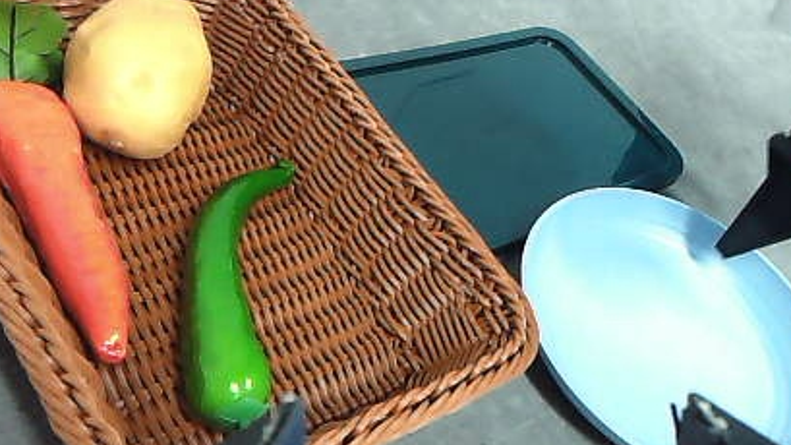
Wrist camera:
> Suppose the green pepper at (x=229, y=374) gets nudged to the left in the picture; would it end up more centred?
no
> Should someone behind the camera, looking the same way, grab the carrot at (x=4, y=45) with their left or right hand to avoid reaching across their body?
left
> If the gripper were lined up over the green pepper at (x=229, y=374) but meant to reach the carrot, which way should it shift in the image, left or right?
left
